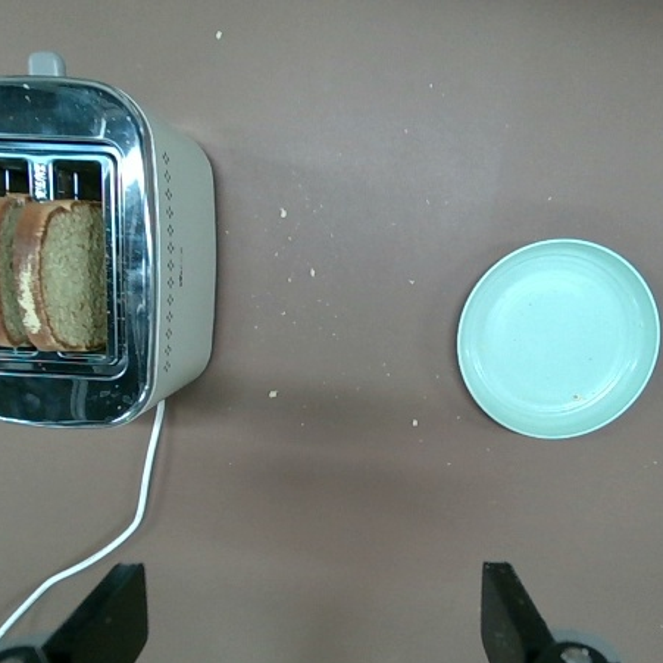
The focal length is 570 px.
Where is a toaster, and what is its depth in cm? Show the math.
Position in the image: (47, 135)
Edges: (73, 79), (83, 425)
Apparent size = sqrt((83 - 73)^2 + (425 - 79)^2) = 346 px
Actual size ≈ 24.3 cm
Depth = focal length * actual size / apparent size = 570 * 24.3 / 346 = 40.0 cm
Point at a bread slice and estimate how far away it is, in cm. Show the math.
Position in the image: (61, 234)
Edges: (58, 202), (61, 350)
Apparent size = sqrt((61 - 58)^2 + (350 - 202)^2) = 148 px
Actual size ≈ 10.0 cm
Depth = focal length * actual size / apparent size = 570 * 10.0 / 148 = 38.5 cm
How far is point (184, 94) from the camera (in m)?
0.55
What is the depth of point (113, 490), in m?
0.62
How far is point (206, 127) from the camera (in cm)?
55.3
